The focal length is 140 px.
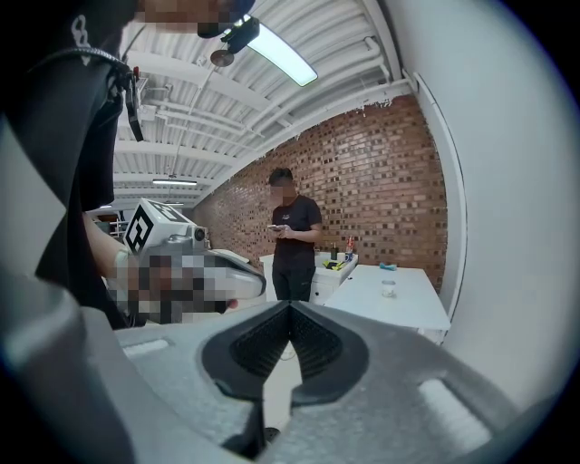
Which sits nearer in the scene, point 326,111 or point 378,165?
point 378,165

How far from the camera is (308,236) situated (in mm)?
1041

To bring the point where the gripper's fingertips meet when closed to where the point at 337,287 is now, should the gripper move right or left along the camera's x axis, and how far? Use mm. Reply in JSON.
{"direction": "right", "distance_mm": 374}

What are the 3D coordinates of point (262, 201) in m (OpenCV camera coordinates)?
(-0.512, -0.521, 2.324)

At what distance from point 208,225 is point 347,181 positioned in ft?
15.768

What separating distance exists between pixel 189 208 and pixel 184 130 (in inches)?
180.05

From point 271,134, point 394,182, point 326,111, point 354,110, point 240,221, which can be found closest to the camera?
point 394,182

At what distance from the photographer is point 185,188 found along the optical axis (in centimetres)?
431.3

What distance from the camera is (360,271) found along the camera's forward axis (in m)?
1.081

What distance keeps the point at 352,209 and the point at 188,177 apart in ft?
15.286

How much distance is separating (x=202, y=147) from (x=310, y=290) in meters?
3.314

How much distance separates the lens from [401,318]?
1.468ft

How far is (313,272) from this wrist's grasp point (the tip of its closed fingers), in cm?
105.1

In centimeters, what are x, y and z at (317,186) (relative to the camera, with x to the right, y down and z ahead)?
(31.6, -55.3, 160.8)

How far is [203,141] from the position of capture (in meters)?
2.170

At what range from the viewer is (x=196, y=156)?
2.381m

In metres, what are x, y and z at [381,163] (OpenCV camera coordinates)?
(0.873, -0.665, 1.118)

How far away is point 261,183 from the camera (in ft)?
7.601

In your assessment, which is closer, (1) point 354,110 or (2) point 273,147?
(1) point 354,110

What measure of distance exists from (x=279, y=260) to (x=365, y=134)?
60.88 inches

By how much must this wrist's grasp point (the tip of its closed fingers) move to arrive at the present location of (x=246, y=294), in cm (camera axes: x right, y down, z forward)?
(-4.2, 1.6, 3.1)

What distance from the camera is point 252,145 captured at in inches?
99.68

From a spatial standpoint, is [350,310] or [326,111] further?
[326,111]

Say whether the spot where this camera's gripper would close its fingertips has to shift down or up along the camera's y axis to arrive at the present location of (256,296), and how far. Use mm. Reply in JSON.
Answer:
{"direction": "down", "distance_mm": 20}

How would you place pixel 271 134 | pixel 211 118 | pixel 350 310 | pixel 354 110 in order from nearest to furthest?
pixel 350 310 < pixel 354 110 < pixel 211 118 < pixel 271 134

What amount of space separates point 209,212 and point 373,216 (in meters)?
4.848

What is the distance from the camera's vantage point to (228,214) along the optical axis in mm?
3272
